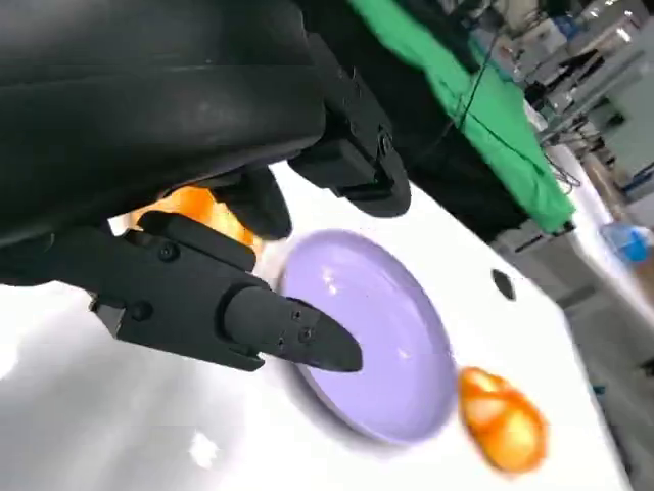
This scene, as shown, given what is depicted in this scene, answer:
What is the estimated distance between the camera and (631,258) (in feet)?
3.536

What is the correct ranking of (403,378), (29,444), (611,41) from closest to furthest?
1. (29,444)
2. (403,378)
3. (611,41)

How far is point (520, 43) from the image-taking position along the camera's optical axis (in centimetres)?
520.6

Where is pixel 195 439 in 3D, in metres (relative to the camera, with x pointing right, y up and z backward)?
(-0.078, -0.111, -0.229)

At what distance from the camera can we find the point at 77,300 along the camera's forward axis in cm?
23.0

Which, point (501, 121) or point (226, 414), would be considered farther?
point (501, 121)

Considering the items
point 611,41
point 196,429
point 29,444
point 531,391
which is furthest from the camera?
point 611,41

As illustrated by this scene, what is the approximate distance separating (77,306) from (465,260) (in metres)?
0.510

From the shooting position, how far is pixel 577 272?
96.1 centimetres

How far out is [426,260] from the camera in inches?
20.72

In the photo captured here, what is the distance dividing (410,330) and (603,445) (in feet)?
1.310

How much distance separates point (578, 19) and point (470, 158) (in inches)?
199.79

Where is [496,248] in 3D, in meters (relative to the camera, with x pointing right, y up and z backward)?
(0.366, -0.002, -0.900)

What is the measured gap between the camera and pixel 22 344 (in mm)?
201

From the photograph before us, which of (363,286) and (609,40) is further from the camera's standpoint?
(609,40)

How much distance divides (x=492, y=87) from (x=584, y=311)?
63.2 centimetres

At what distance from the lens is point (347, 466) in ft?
0.927

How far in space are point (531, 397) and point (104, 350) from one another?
0.495m

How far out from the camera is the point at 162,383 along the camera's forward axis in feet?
0.769

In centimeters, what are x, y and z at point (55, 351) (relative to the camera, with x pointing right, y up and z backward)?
(-14.5, -5.5, -20.9)

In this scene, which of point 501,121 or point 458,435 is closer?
point 458,435

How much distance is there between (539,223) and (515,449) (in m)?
0.574

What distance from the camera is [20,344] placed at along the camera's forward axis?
0.659ft
